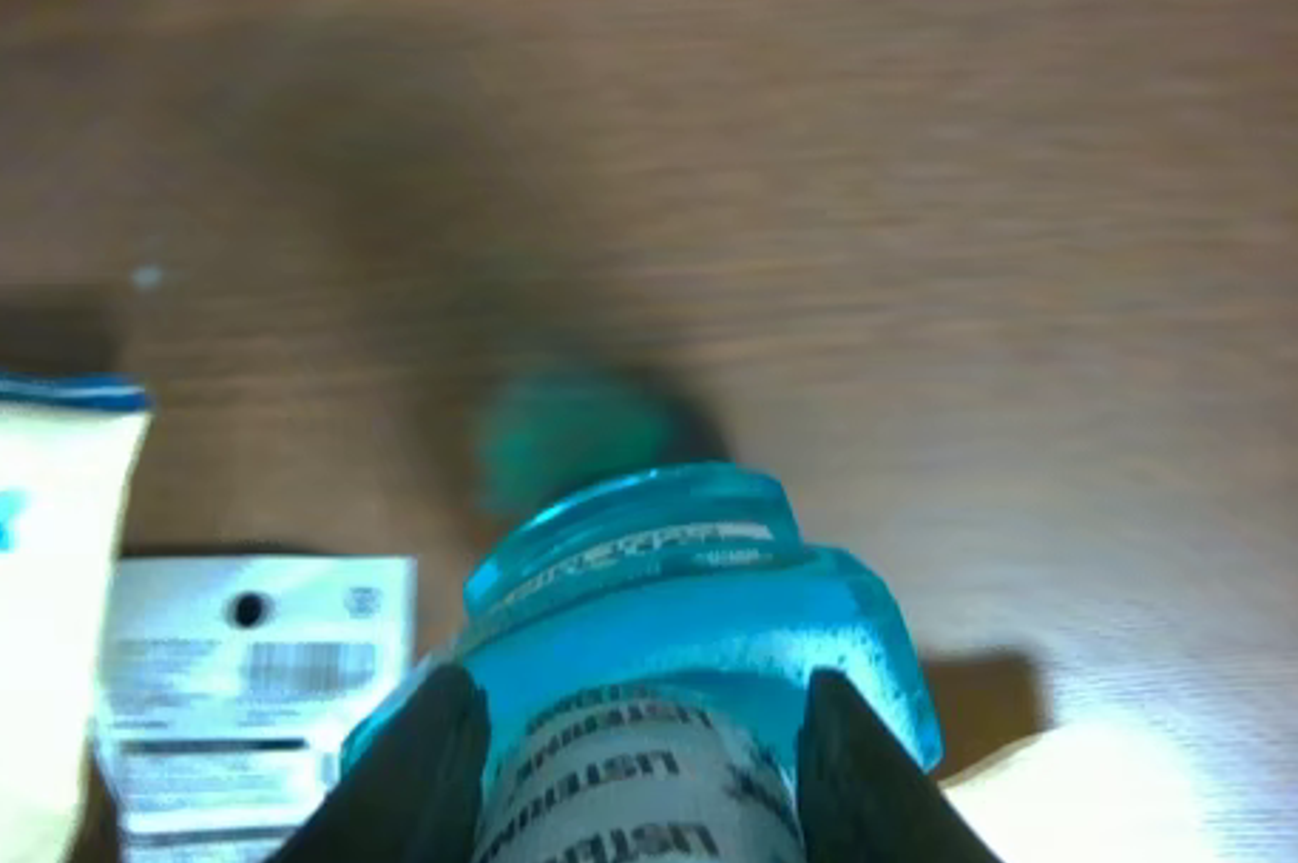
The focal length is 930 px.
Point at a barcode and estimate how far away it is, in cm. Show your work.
Pixel: (288, 668)
Endpoints: (242, 671), (373, 671)
Apparent span = 373 − 242 = 131 px
True span ≈ 3.2 cm
Distance = focal length × true span / apparent span = 930 × 3.2 / 131 = 22.7 cm
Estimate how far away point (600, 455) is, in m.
0.242
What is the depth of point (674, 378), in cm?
24.0
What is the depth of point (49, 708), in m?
0.214
